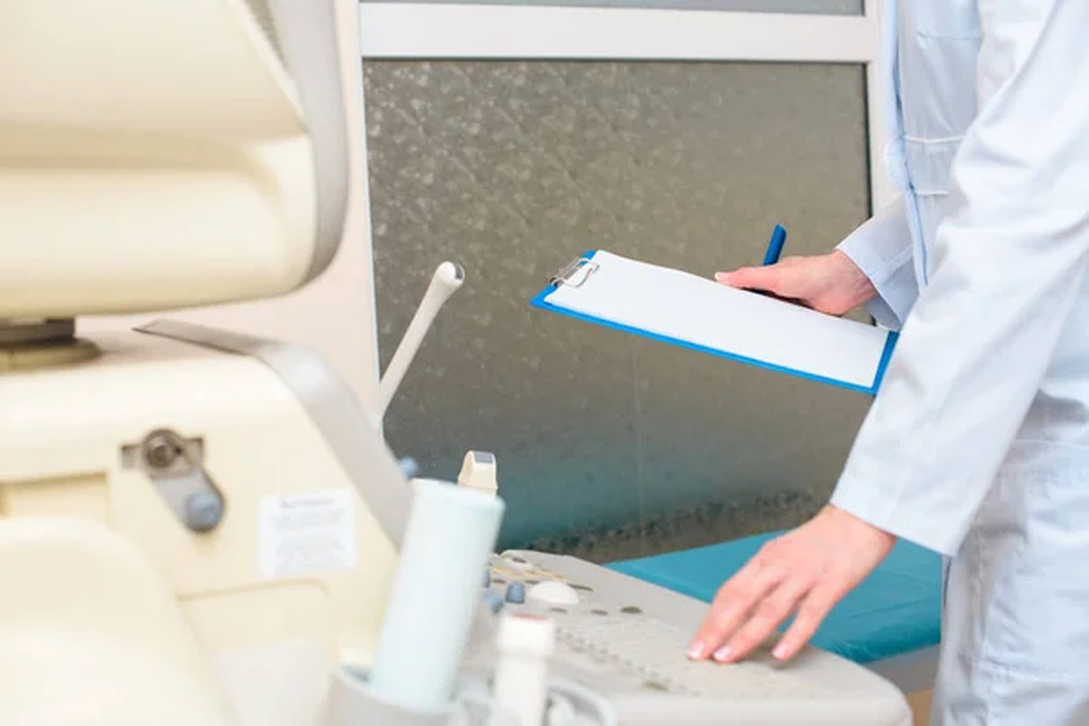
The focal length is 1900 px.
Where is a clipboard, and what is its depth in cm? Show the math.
Pixel: (719, 320)
Edge pixels: (549, 280), (886, 363)
Apparent size = sqrt((886 - 549)^2 + (363 - 280)^2) = 347 px
Actual size ≈ 30.0 cm
Distance = focal length * actual size / apparent size = 1900 * 30.0 / 347 = 164.3 cm
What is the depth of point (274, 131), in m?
1.321
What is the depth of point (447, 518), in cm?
126.8
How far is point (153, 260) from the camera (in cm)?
132.1
